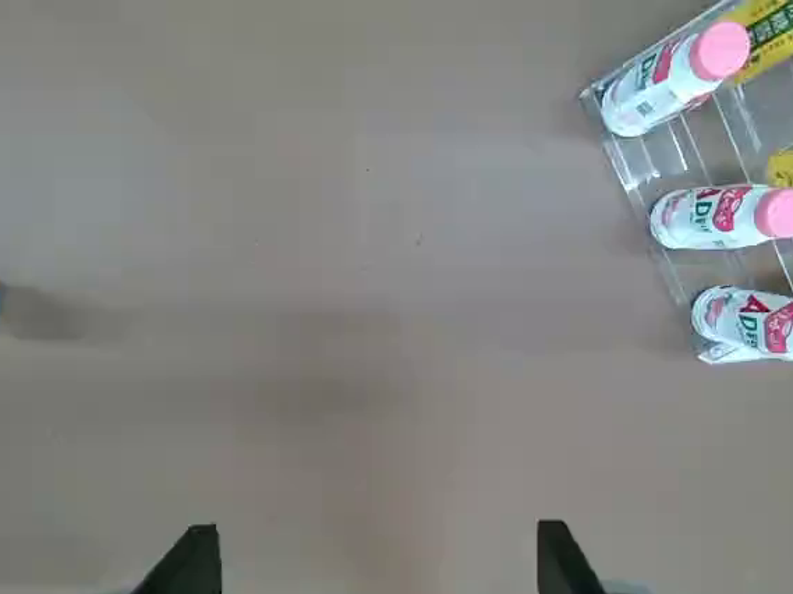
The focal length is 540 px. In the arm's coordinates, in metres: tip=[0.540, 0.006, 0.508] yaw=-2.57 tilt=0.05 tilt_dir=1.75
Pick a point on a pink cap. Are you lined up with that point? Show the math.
Pink cap: at (719, 55)
Spot straight below the gripper: (415, 314)
Error right in the image ≈ 0.239 m
Error up in the image ≈ 0.222 m
Image right, in the arm's axes = (cos(yaw), sin(yaw)) = (cos(-2.57), sin(-2.57)) = (-0.841, -0.541)
Image up, in the arm's axes = (-sin(yaw), cos(yaw)) = (0.541, -0.841)
Move = error right * image right + error up * image up = 0.239 * (-0.841, -0.541) + 0.222 * (0.541, -0.841) = (-0.081, -0.316) m
Goal = tip + move = (0.540, 0.006) + (-0.081, -0.316) = (0.459, -0.310) m
Length of the move = sqrt((-0.081)^2 + (-0.316)^2) = 0.326 m
Lined up (within 0.02 m)? 0.326 >= 0.02, so no
